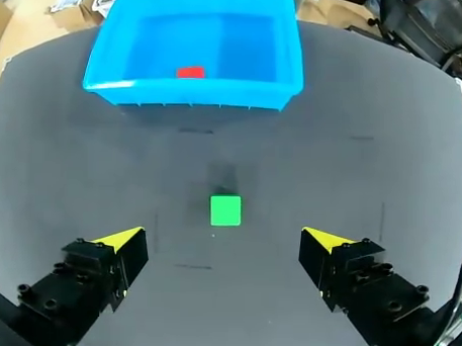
How much is the width of the green cube seen at x=225, y=209? Answer: 0.029 meters
The green cube seen at x=225, y=209 — depth? Answer: 0.203 meters
Roughly how far is the red cube seen at x=191, y=72 from the blue plastic box seen at x=195, y=99 in the actual scene? Answer: 0.031 meters
